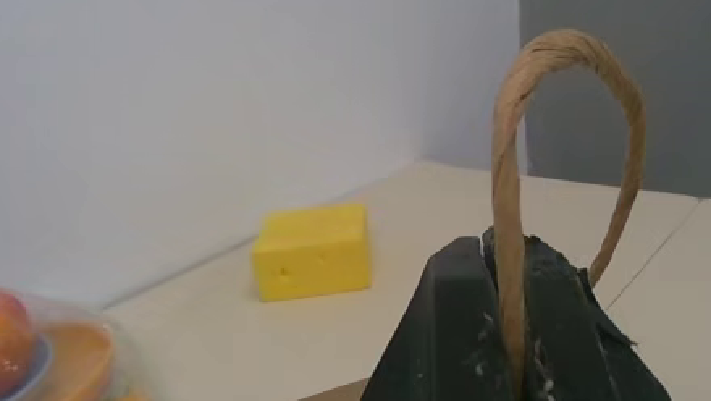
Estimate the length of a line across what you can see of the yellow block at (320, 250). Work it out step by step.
Physical size: about 10.0 cm
Edges: (252, 260), (367, 244)
Apparent size = sqrt((367 - 252)^2 + (260 - 244)^2) = 116 px
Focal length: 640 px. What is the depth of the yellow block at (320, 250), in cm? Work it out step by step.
Depth = focal length * physical size / apparent size = 640 * 10.0 / 116 = 55.2 cm
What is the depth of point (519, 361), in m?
0.065
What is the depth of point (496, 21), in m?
0.953
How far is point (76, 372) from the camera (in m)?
0.400
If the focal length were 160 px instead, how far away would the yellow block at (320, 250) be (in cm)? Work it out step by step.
Depth = focal length * physical size / apparent size = 160 * 10.0 / 116 = 13.8 cm
